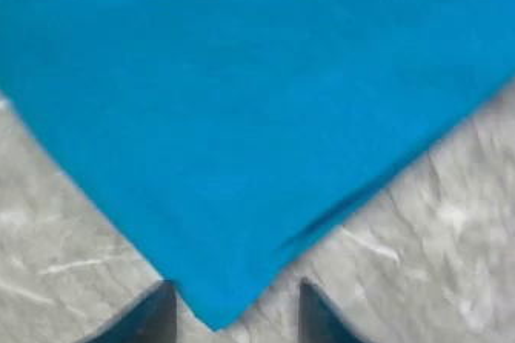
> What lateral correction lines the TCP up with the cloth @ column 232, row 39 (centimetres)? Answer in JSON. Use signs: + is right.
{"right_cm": -0.5}
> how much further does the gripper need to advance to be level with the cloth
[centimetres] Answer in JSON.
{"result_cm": 13.0}
